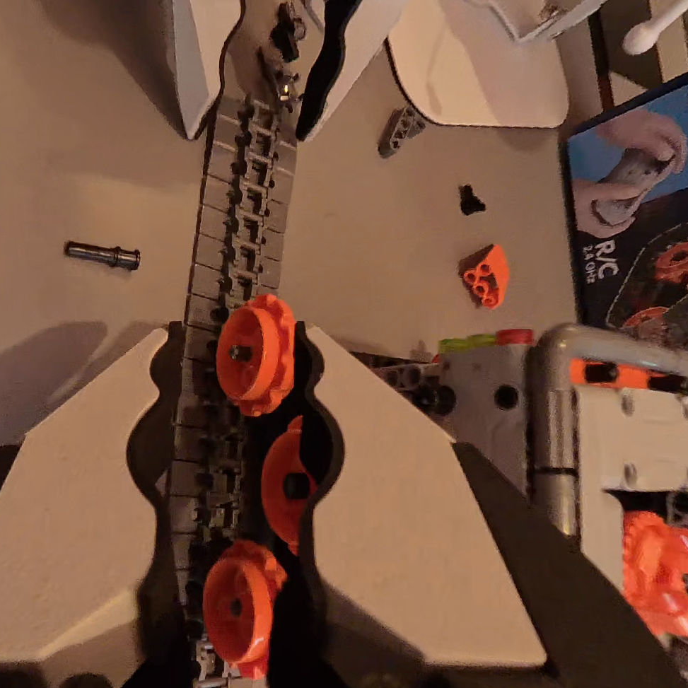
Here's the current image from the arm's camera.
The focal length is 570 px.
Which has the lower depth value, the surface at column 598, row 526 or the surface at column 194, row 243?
The surface at column 598, row 526.
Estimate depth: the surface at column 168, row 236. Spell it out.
Twenty-one centimetres.
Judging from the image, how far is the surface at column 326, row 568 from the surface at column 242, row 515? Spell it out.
Thirteen centimetres.
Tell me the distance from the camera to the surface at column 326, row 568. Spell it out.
Seven centimetres.
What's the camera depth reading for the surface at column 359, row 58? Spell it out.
Twenty-one centimetres.
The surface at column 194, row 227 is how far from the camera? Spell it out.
Twenty-one centimetres.
